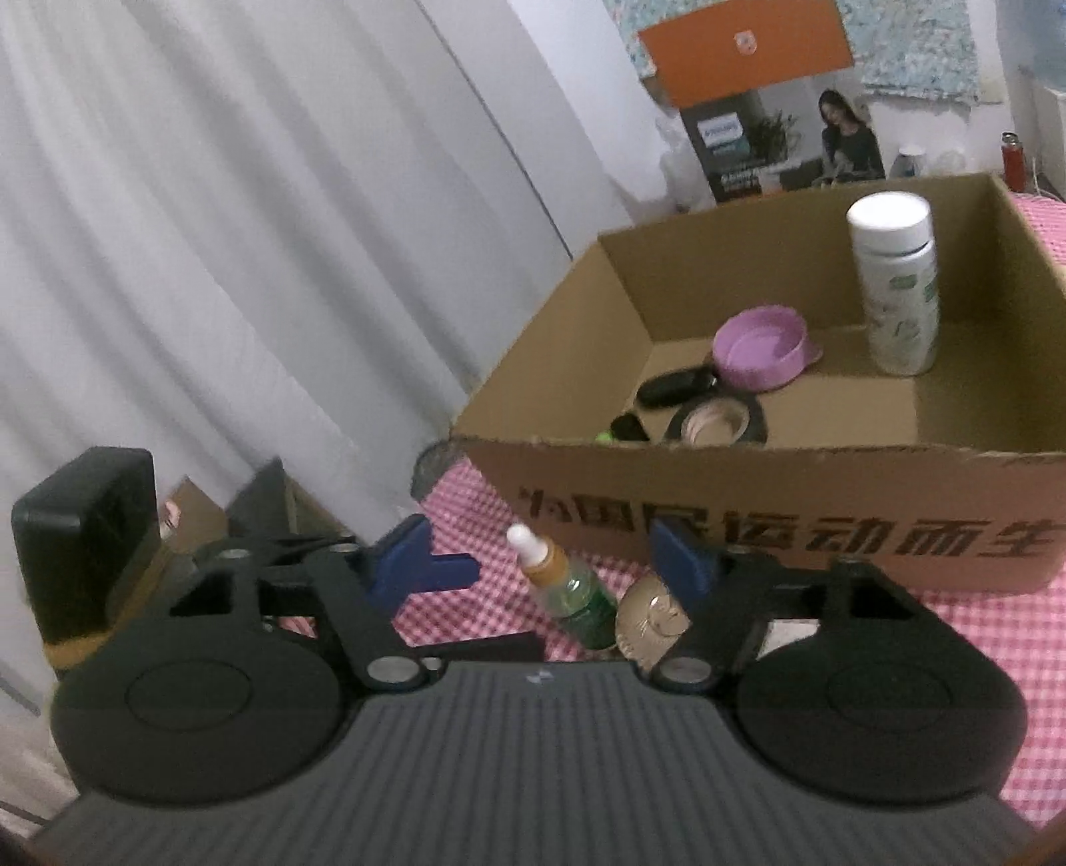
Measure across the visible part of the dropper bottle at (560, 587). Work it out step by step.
Actual size ≈ 3.0 cm
Endpoints: (540, 606), (587, 564)
Size in pixels = √((587 − 540)² + (606 − 564)²) = 63 px
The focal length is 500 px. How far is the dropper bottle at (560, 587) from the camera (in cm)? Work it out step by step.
Depth = focal length × actual size / size in pixels = 500 × 3.0 / 63 = 23.8 cm
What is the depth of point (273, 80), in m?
0.926
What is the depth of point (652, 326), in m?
0.421
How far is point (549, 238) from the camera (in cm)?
162.5
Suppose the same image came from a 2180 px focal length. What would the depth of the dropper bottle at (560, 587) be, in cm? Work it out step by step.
Depth = focal length × actual size / size in pixels = 2180 × 3.0 / 63 = 103.8 cm
